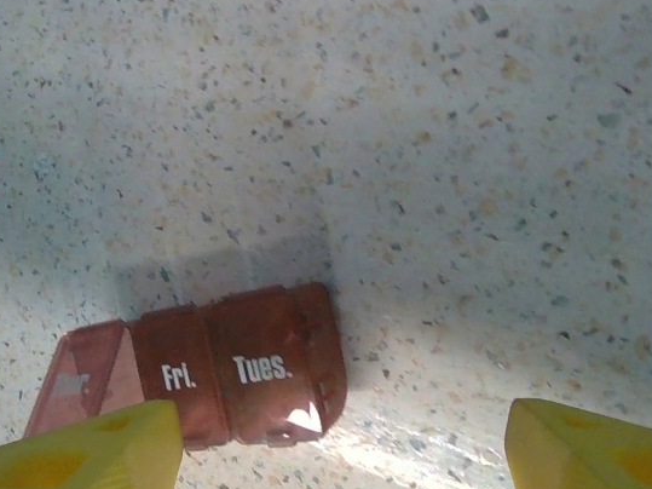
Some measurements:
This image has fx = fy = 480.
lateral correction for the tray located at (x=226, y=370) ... left
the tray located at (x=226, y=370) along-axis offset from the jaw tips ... 0.029 m
